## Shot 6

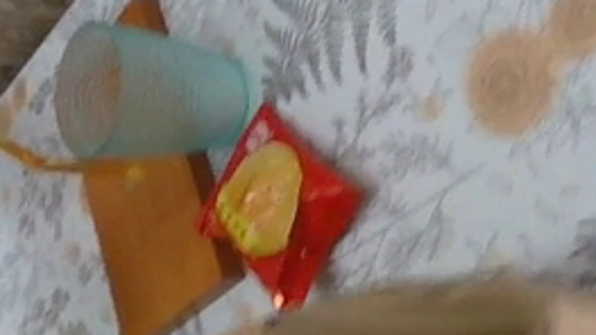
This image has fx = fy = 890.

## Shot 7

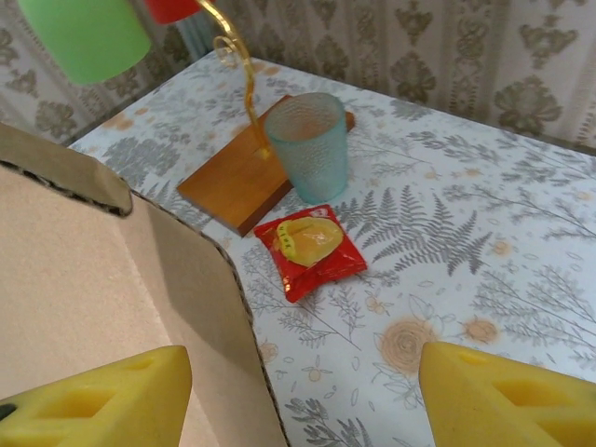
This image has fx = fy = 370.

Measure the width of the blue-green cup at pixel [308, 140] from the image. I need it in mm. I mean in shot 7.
70 millimeters
